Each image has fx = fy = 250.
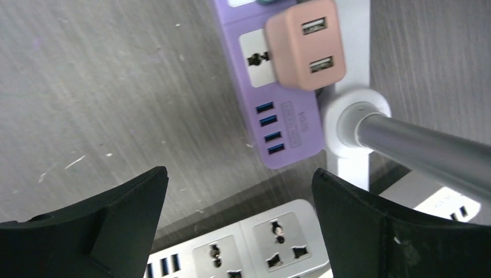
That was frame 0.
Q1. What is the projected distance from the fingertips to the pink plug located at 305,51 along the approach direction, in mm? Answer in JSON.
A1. {"answer_mm": 24}

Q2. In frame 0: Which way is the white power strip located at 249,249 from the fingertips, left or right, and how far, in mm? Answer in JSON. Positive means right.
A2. {"right_mm": 8}

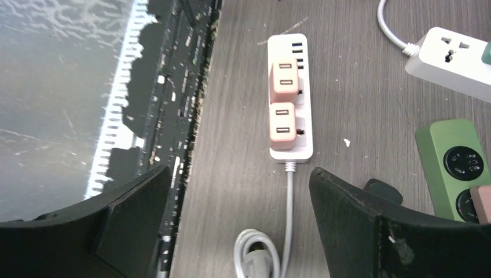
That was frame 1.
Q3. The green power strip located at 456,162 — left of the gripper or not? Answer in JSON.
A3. {"answer": false}

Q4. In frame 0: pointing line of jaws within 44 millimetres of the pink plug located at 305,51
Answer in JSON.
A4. {"answer": false}

